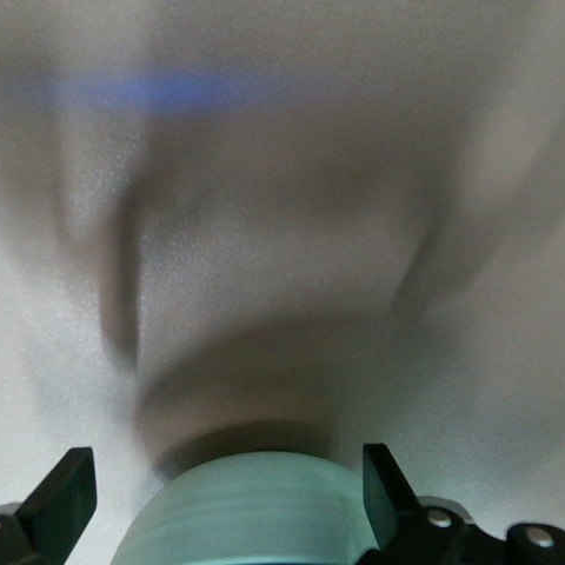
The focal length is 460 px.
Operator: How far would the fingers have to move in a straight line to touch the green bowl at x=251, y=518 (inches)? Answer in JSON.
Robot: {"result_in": 1.1}
